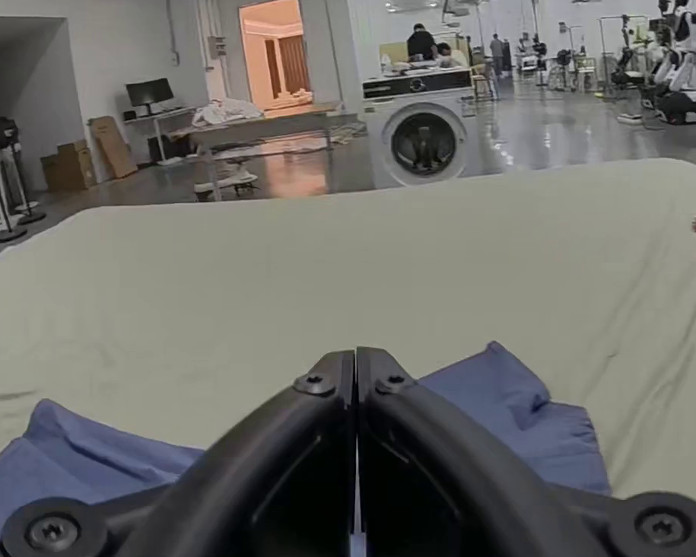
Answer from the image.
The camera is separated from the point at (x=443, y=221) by 0.90 meters.
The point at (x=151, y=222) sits 1.19 meters from the camera.
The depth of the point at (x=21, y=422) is 0.45 meters.
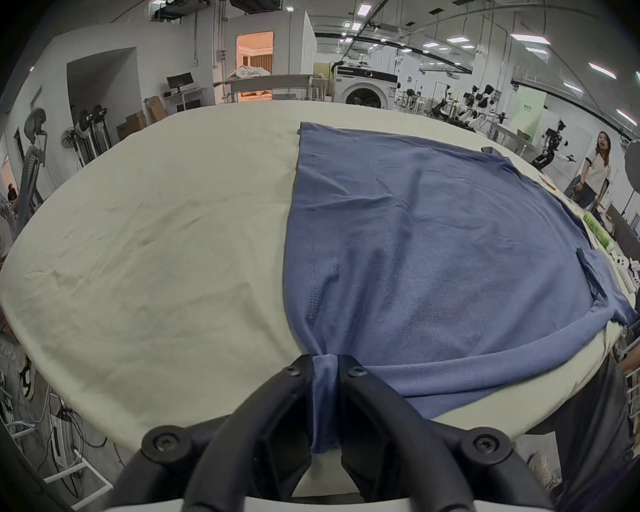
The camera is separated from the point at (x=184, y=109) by 3.94 meters.
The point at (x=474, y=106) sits 3.32 meters from the camera.
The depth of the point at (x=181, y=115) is 0.70 meters.
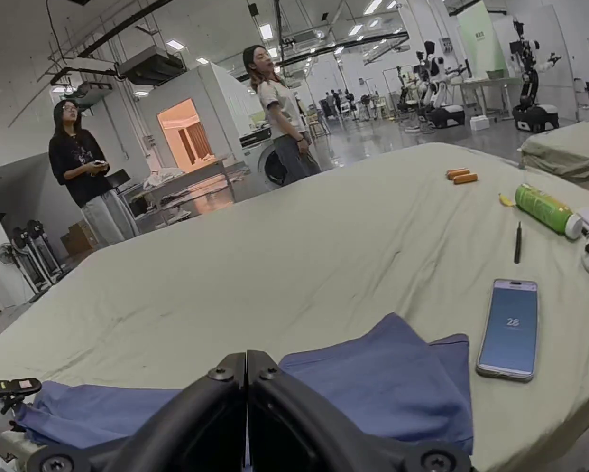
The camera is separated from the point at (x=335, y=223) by 0.69 meters.
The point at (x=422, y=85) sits 5.03 meters from the camera.
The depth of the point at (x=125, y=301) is 0.64 meters.
